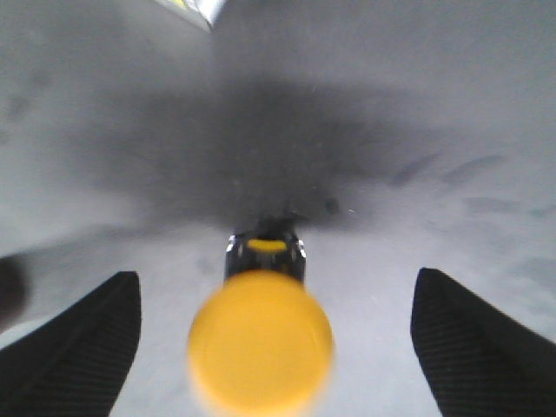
> is the surface at [219, 327] nearer to camera compared to the surface at [428, 166]
yes
> What depth does the camera see the surface at [155, 184] at in inches? Reply in plain English.
It's about 7.2 in away.
> The surface at [377, 333] is how far from the camera in inches? Reply in plain English.
The depth is 7.5 in.
> The surface at [155, 184] and the surface at [377, 333]: distance in inches? Reply in plain English.
Roughly 4.6 in.
> What's the z-distance of the surface at [379, 344] from the camera in inches? Reply in plain English.
The depth is 7.5 in.
> Can you tell how far the surface at [338, 36] is from the camera in inches? Reply in plain English.
I'd say 7.1 in.
> depth of the surface at [529, 49]
I need it in inches. Reply in plain English.
Looks like 7.2 in.
